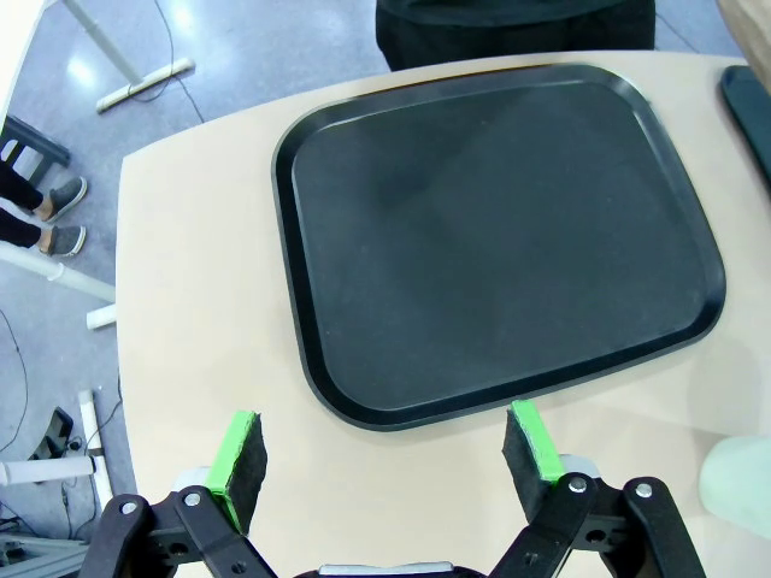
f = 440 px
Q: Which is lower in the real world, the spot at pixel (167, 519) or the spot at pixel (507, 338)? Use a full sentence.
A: The one that's lower is the spot at pixel (507, 338).
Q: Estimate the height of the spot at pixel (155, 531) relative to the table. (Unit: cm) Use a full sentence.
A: The spot at pixel (155, 531) is 21.9 cm above the table.
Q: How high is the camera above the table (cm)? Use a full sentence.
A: The camera is 30.7 cm above the table.
